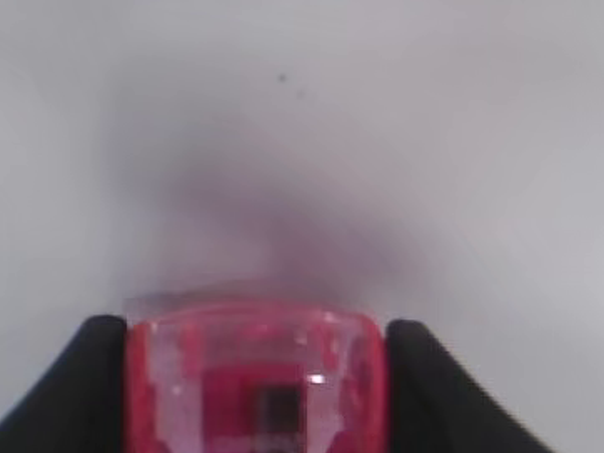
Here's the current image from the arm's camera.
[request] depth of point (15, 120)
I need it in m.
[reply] around 0.120 m
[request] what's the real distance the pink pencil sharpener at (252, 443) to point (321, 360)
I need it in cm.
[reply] around 1.4 cm
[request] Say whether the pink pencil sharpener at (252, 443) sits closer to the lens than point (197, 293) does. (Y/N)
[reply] Y
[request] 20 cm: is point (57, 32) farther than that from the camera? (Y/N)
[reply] N
